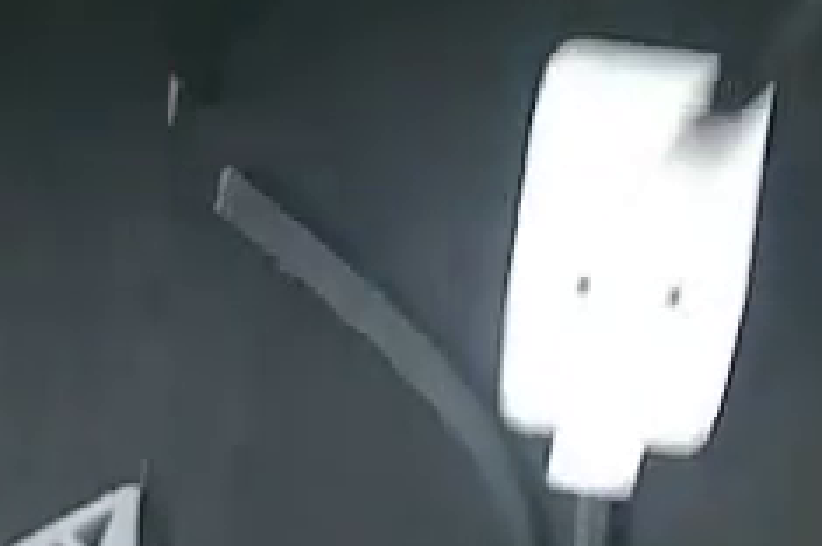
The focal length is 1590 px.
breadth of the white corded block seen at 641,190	3 centimeters.
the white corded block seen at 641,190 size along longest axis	6 centimeters.
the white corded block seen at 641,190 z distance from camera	21 centimeters.
